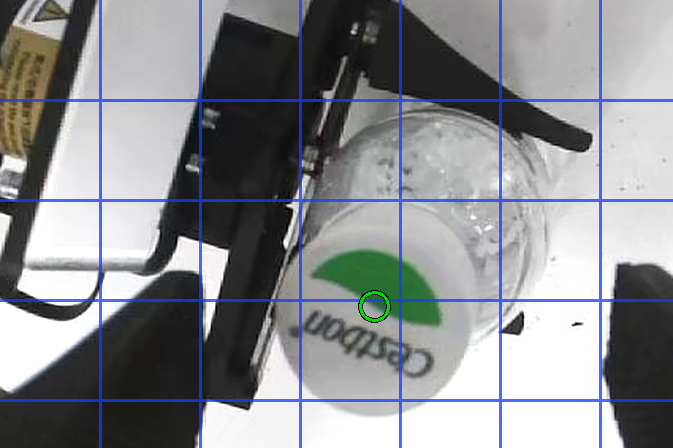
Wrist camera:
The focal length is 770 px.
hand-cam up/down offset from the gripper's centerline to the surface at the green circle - 0.003 metres up
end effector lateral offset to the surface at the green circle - 0.005 metres to the left
